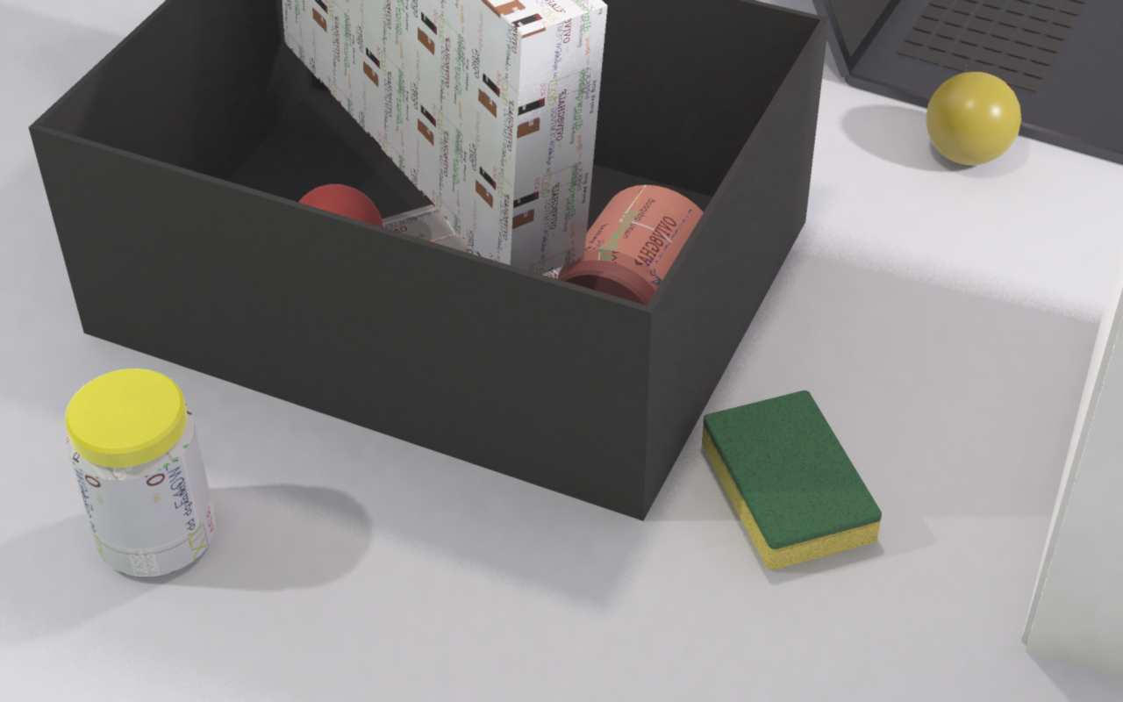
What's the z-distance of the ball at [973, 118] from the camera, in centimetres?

125.4 centimetres.

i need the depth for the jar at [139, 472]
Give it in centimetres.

97.1 centimetres.

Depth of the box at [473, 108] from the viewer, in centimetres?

103.0 centimetres.

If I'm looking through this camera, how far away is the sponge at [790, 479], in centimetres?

105.2 centimetres.

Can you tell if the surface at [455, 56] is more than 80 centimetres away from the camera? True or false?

True.

